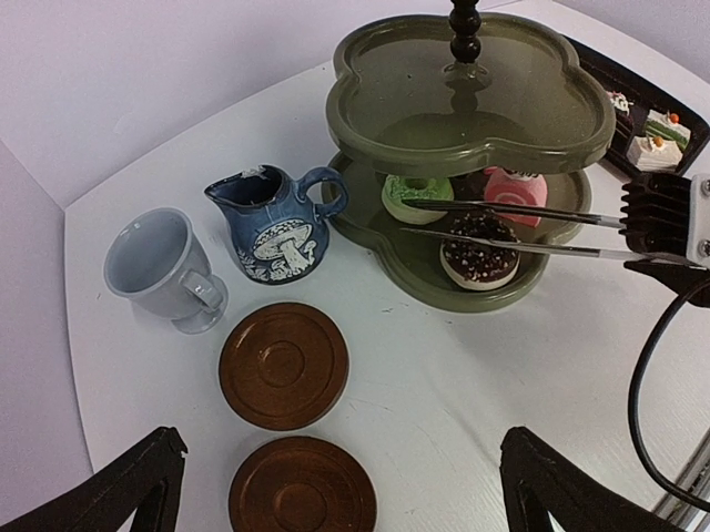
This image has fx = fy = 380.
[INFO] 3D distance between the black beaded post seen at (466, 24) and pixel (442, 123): 3 inches
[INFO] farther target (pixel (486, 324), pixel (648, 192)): pixel (486, 324)
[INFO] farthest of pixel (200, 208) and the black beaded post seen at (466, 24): pixel (200, 208)
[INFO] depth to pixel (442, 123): 9 inches
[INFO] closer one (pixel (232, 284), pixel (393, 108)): pixel (393, 108)
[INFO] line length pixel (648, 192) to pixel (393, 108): 7 inches
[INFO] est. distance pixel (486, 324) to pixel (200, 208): 13 inches
